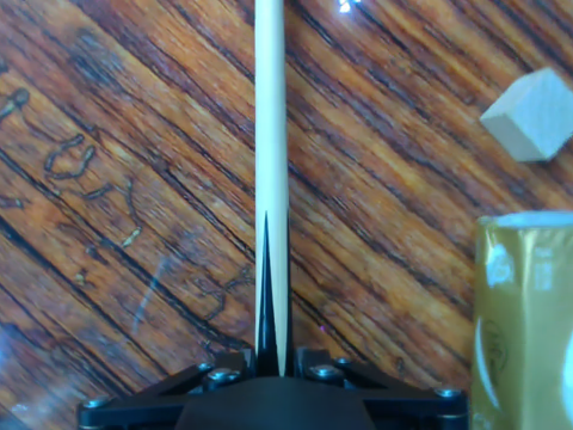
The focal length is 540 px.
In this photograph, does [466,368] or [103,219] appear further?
[466,368]

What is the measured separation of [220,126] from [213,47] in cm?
3.9

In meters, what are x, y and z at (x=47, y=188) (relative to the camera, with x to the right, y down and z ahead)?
(-0.117, -0.013, 0.264)

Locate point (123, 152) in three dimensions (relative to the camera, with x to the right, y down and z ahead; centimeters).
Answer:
(-8.1, -3.1, 26.6)

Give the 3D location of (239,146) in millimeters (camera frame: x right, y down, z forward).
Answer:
(-24, -35, 271)

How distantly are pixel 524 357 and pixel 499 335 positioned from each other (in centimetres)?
1.7

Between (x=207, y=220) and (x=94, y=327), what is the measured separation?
0.255 feet

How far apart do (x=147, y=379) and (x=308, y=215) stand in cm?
11.7

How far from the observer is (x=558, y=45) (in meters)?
0.281

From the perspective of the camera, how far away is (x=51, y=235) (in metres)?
0.267

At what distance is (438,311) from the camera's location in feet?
0.941

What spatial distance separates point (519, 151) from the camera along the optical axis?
0.270 meters

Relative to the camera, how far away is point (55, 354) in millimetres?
271

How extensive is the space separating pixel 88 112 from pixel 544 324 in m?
0.232

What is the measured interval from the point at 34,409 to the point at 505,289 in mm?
236

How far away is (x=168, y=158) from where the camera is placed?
0.881ft

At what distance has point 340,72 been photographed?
272mm

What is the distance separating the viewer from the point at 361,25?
271 mm

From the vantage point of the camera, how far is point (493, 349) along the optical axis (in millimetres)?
260

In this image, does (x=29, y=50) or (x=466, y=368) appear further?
(x=466, y=368)
